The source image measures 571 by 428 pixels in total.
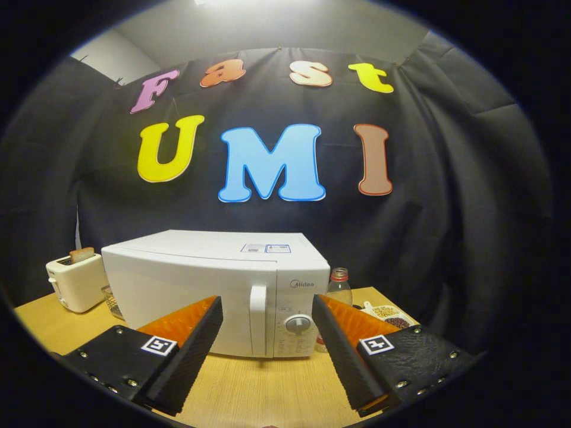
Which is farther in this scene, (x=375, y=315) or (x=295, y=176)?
(x=295, y=176)

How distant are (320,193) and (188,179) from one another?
0.455 meters

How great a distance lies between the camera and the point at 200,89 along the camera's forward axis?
632 mm

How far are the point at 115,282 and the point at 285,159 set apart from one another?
58.5 centimetres

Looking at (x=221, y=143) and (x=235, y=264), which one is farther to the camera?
(x=221, y=143)

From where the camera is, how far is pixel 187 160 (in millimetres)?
618

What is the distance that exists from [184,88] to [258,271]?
97.2 centimetres

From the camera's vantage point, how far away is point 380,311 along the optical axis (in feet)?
1.362

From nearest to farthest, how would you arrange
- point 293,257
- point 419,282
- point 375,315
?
point 293,257 < point 375,315 < point 419,282

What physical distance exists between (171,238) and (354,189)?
546mm

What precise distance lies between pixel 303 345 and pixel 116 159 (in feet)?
3.306

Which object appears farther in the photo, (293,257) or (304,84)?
(304,84)

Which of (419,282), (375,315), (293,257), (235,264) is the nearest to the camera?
(235,264)

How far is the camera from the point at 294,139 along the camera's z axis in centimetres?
59.9

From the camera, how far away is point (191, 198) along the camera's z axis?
0.620 m

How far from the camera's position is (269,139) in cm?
60.5

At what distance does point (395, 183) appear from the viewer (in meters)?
0.597

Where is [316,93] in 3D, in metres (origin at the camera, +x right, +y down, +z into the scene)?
(0.127, -0.528, 0.603)

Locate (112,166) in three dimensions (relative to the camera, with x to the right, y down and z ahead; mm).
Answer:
(-764, -262, 589)

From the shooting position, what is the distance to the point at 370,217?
607 mm

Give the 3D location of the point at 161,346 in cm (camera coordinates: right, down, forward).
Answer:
(-5.5, 6.9, 5.4)

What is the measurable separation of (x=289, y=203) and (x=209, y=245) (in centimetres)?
33.8

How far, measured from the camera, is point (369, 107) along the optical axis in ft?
1.956
